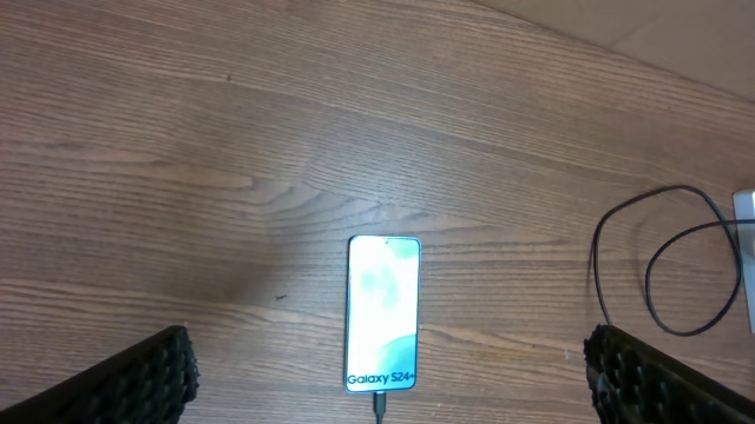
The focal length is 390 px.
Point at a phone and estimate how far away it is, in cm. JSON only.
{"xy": [383, 257], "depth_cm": 39.2}
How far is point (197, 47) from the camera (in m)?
0.36
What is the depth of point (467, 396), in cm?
42.2
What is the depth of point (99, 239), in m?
0.34
